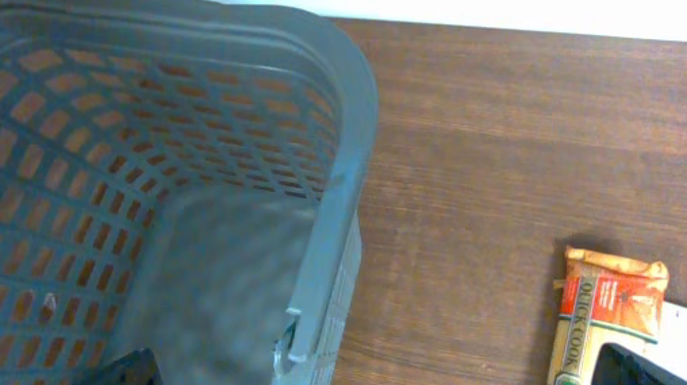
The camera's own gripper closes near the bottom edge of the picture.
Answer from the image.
Quick one: fingertip distance to the basket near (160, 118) (cm)?

35.0 cm.

